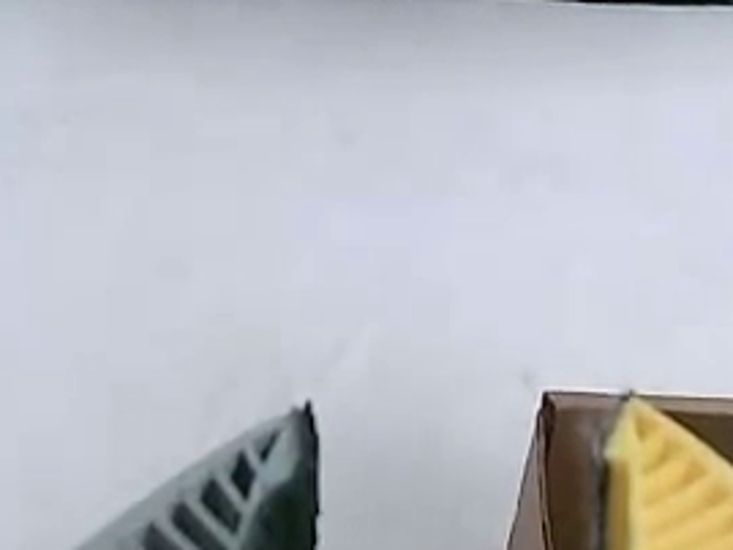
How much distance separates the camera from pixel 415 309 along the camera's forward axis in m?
0.295

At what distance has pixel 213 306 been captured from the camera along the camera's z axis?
296mm

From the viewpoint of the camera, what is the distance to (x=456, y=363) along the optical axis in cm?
28.5

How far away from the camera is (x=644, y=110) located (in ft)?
1.112

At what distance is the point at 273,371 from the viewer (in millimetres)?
284
